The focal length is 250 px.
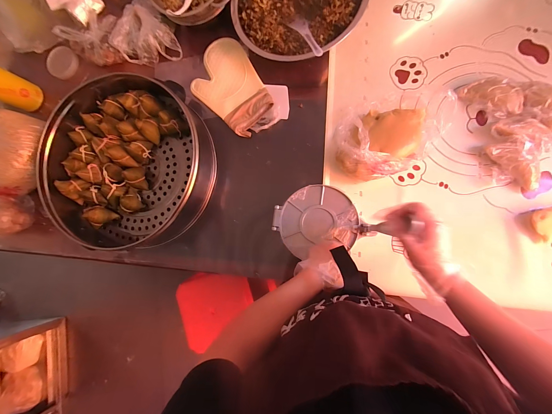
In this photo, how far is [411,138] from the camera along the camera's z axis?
0.558 meters

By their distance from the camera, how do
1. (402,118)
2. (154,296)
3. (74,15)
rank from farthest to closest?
1. (154,296)
2. (74,15)
3. (402,118)

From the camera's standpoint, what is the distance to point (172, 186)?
2.340ft

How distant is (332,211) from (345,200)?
41 millimetres

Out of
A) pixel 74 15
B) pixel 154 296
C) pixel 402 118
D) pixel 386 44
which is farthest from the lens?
pixel 154 296

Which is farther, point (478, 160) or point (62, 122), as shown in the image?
point (62, 122)

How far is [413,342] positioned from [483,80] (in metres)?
0.639

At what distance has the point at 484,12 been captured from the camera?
606 mm

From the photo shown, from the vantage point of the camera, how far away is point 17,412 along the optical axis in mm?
1367

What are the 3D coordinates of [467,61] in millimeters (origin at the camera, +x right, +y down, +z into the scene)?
(468, -356, 606)

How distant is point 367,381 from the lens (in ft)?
0.601

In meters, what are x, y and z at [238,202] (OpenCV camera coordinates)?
(-0.105, -0.012, 0.688)

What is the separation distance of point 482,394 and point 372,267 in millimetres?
411

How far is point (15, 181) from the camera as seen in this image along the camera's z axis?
69.4 cm

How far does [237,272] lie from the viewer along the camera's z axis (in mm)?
644

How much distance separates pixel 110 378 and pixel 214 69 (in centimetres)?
191.9

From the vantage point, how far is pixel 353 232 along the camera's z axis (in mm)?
594

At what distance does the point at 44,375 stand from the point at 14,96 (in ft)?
5.539

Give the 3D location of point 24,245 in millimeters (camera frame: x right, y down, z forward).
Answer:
(-866, 134, 850)

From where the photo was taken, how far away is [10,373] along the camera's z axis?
1476 millimetres

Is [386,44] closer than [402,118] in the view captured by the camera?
No

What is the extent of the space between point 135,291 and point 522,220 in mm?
1897

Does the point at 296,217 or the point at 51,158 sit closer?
the point at 296,217
